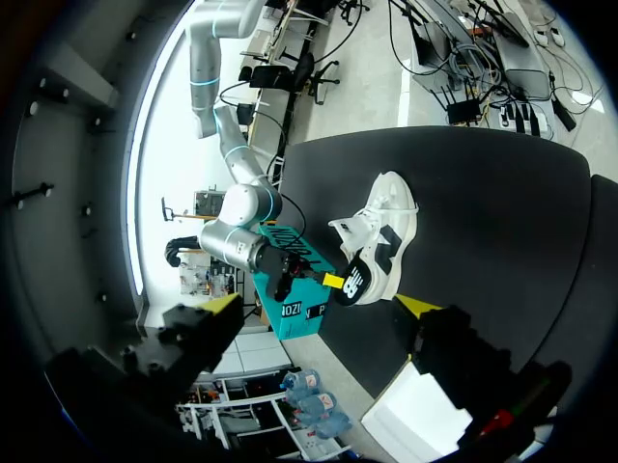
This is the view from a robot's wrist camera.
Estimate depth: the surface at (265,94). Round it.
283 cm
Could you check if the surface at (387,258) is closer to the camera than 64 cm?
yes
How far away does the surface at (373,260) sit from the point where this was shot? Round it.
37 cm
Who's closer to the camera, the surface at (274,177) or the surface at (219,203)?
the surface at (219,203)
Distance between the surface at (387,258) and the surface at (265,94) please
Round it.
350 cm
